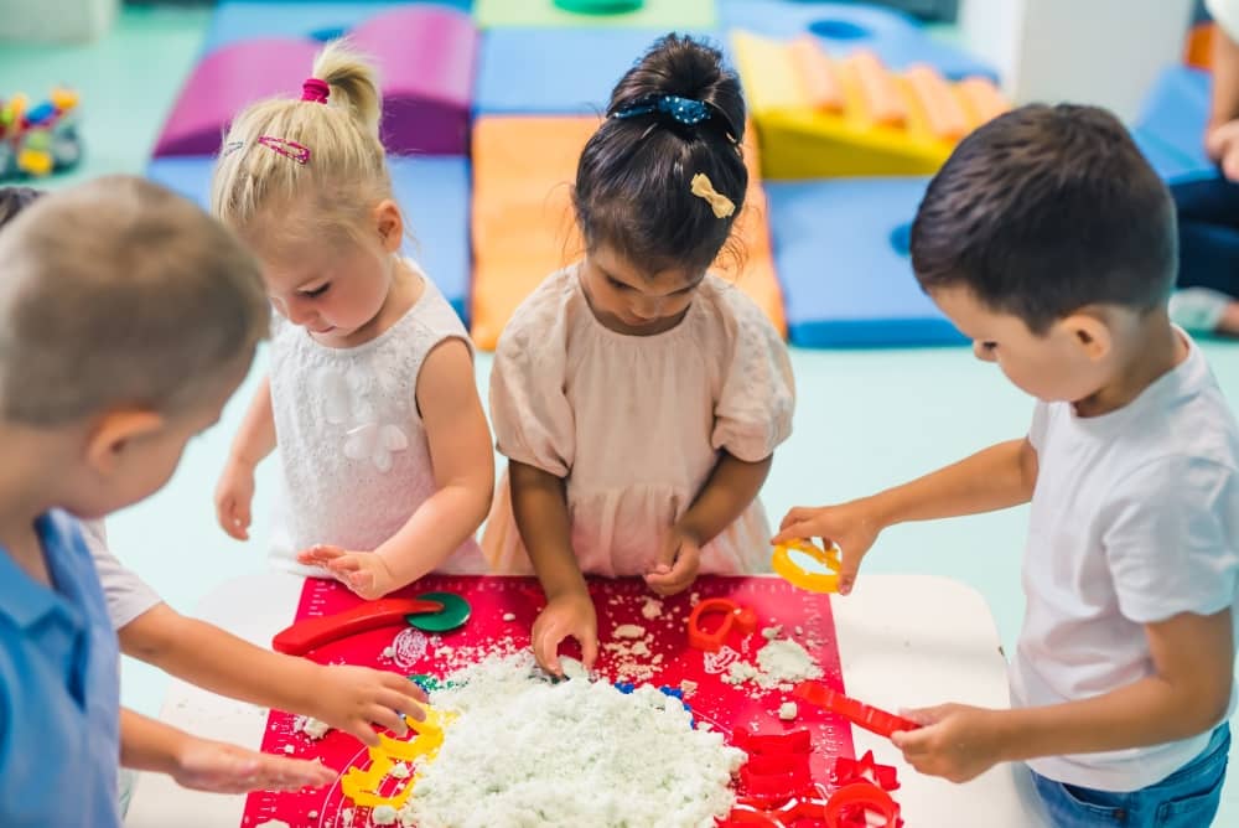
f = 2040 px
<question>In this photo, does the blue toy on floor at <558, 70> lie less than 2 meters from the point the shot was taken from?</question>
<answer>no</answer>
<question>Camera-to-orange foam mat at <549, 224> range?</question>
<answer>about 3.43 meters</answer>
<question>By how much does the camera's distance to the surface at <320, 149> exceed its distance to the surface at <193, 330>?</question>
<answer>about 0.36 meters</answer>
<question>How far into the scene is the surface at <596, 471>, counting from the camera?</question>
<answer>about 2.26 meters</answer>
<question>Let me know the depth of the yellow plastic toy at <854, 110>.</question>
<answer>about 3.72 meters</answer>
